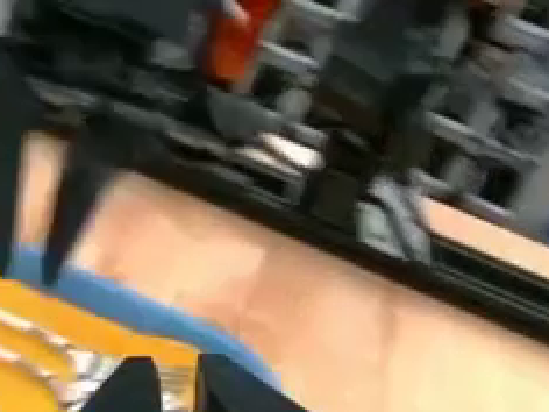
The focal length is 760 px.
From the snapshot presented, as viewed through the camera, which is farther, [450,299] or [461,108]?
[461,108]

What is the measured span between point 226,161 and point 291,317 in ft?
0.56

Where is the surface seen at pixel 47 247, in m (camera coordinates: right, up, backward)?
(-0.098, -0.018, -0.316)

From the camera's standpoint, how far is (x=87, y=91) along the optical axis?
0.994 ft

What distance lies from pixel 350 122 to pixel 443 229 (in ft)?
0.59

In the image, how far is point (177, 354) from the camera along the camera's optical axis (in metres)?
0.43

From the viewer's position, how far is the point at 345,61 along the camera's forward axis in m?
0.58

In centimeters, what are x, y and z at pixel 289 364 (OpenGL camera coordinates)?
(0.8, -10.0, -48.4)

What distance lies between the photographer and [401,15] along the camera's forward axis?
0.56 m

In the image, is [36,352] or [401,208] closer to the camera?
[36,352]

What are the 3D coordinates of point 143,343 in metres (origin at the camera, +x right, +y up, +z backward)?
(-0.075, -0.079, -0.425)

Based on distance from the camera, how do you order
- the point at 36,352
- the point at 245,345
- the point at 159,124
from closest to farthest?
the point at 159,124
the point at 36,352
the point at 245,345

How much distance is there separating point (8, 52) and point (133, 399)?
23.7cm

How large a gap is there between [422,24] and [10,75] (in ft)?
1.16

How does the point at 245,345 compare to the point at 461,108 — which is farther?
the point at 461,108

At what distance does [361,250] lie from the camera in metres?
0.62

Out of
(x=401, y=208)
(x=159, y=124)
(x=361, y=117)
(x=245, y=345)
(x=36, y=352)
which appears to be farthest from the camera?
(x=401, y=208)

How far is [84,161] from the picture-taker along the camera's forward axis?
31.4cm

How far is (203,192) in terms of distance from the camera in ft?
2.01

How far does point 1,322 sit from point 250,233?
0.25m

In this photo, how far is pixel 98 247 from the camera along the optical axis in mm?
507

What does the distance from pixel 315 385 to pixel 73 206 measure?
0.744 feet

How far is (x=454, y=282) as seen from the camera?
62.2cm
